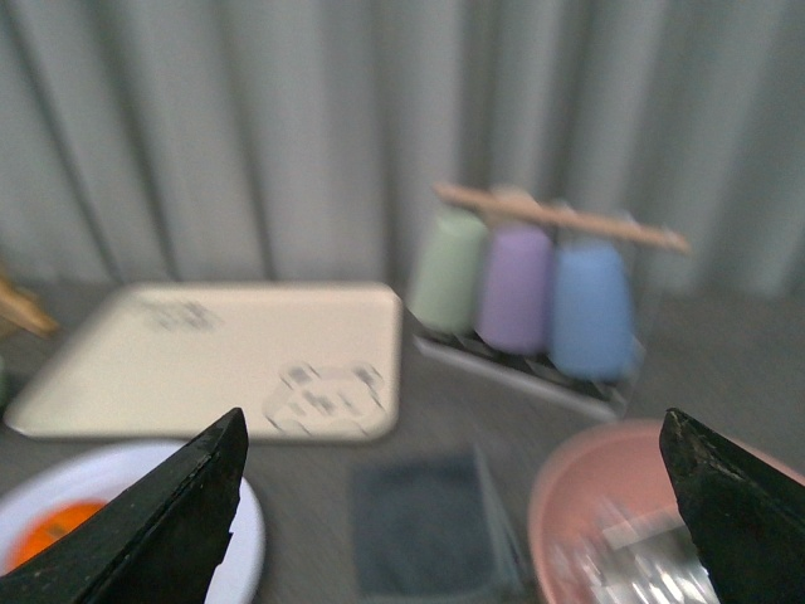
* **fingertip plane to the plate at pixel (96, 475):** 22 cm
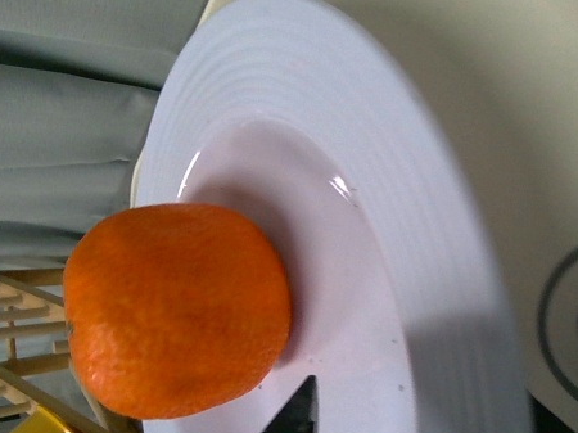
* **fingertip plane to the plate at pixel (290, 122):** 6 cm
